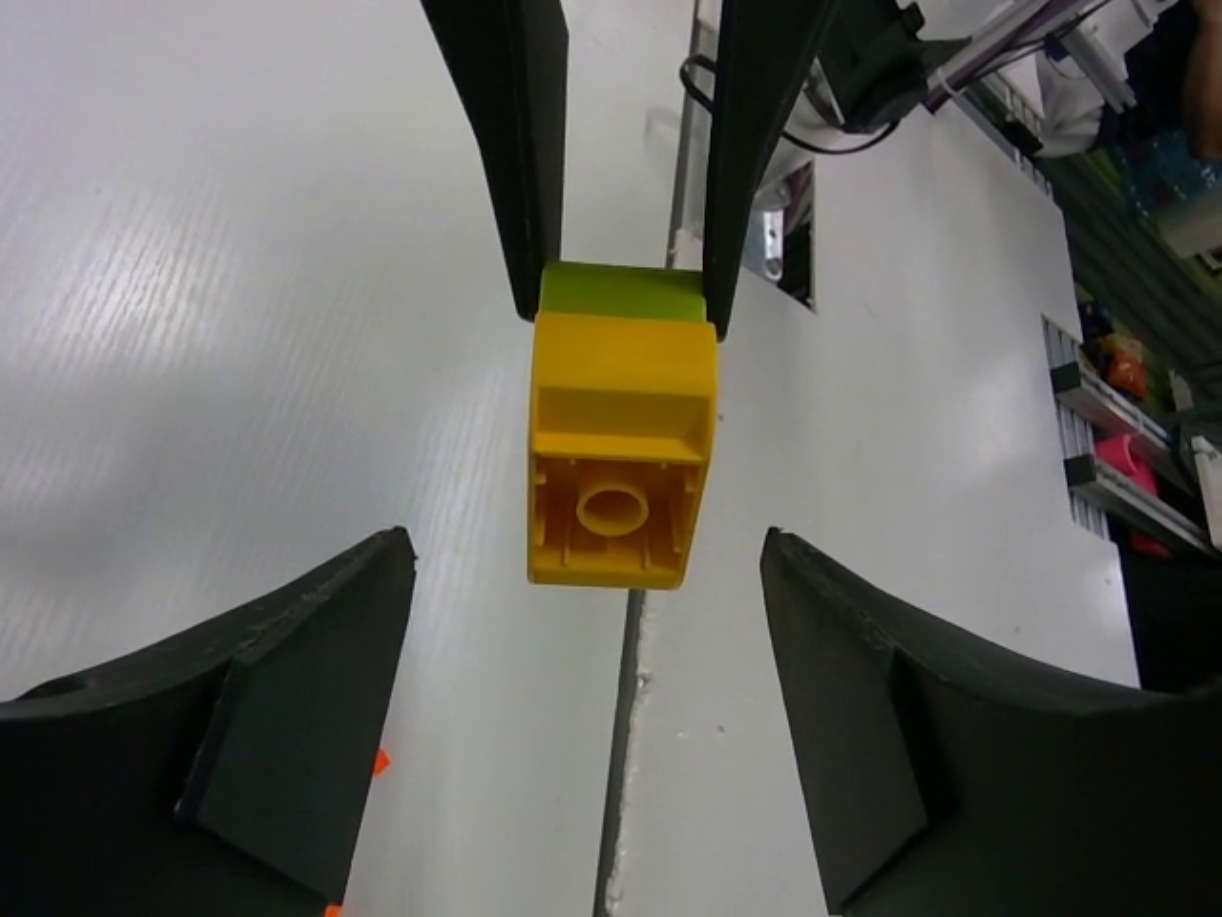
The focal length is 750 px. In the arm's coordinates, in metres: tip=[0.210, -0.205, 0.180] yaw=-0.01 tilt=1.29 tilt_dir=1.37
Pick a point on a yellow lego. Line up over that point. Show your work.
Yellow lego: at (621, 381)
Spot straight below the gripper: (584, 552)
Gap right in the picture ≈ -0.012 m (as if seen from straight overhead; perspective puts the point's pixel right of the landing spot)
Gap up in the picture ≈ 0.021 m
Picture right, in the arm's axes = (cos(yaw), sin(yaw)) = (cos(-0.01), sin(-0.01)) = (1.000, -0.010)
Picture up, in the arm's axes = (-sin(yaw), cos(yaw)) = (0.010, 1.000)
Move = gap right * picture right + gap up * picture up = -0.012 * (1.000, -0.010) + 0.021 * (0.010, 1.000) = (-0.012, 0.021) m
New position = tip + move = (0.210, -0.205) + (-0.012, 0.021) = (0.198, -0.184) m
Length of the move = sqrt((-0.012)^2 + 0.021^2) = 0.024 m
Lined up to begin with (within 0.02 m)? 0.024 >= 0.02, so no
